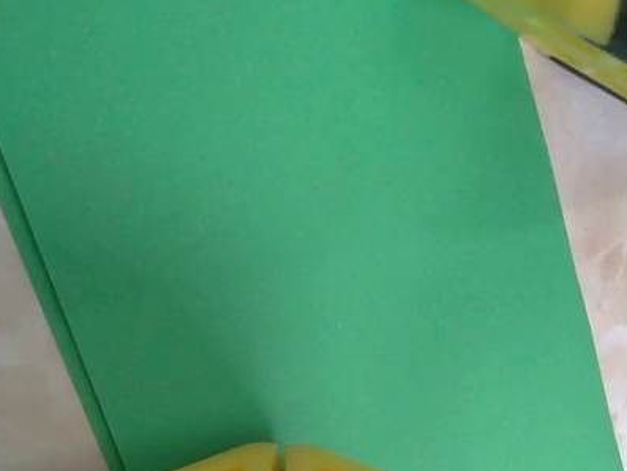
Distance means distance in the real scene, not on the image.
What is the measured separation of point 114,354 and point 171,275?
0.041 ft

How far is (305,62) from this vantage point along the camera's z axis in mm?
91

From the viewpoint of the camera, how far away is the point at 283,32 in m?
0.089

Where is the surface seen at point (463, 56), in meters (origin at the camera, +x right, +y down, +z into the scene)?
(0.026, -0.031, 0.111)

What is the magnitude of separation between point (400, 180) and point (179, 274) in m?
0.042

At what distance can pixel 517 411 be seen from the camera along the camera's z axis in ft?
0.422

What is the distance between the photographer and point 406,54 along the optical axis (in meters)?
0.103

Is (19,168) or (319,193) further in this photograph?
(319,193)

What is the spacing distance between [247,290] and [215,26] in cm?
3.6

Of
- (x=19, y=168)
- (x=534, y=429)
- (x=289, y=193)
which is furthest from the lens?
(x=534, y=429)

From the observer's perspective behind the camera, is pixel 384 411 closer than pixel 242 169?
No

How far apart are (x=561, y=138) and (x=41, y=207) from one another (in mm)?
103

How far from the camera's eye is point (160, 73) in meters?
0.078

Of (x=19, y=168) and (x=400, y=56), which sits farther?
(x=400, y=56)

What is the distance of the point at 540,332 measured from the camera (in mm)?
131

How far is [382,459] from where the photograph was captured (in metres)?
0.107

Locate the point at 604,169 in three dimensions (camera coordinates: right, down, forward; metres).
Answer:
(0.064, -0.014, 0.140)

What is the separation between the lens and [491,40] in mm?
115

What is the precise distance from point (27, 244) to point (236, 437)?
41mm

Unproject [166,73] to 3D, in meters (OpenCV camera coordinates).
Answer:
(-0.019, -0.021, 0.079)

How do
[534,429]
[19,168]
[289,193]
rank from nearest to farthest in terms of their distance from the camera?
[19,168], [289,193], [534,429]

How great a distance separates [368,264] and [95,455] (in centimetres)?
5.0

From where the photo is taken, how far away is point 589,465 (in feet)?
0.482
